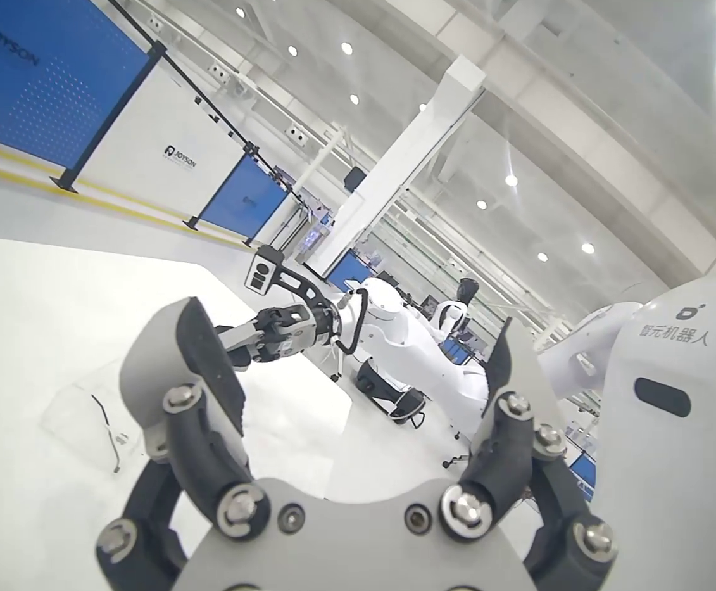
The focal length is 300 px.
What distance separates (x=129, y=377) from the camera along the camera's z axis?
0.077m

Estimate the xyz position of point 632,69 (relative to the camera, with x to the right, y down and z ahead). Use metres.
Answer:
(2.692, -2.229, 2.738)

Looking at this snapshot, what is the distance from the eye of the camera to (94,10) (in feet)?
4.873

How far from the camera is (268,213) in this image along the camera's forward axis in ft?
14.709

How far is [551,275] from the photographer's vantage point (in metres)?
5.282

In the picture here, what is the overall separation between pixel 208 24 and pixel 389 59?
302.5 cm

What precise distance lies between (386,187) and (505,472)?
4.248m

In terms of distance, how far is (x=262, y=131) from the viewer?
5306mm

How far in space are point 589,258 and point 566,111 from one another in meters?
2.319

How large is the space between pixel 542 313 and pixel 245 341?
601.1 centimetres

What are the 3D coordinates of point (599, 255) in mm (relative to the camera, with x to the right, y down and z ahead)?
(3689, -613, 4542)

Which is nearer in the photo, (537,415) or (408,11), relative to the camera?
(537,415)

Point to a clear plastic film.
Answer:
(69, 414)

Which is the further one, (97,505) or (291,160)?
(291,160)

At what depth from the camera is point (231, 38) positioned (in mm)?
4873

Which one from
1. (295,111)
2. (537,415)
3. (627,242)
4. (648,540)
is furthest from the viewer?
(295,111)

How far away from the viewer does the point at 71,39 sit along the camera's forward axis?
149.6 centimetres

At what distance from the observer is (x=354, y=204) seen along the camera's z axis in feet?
13.584
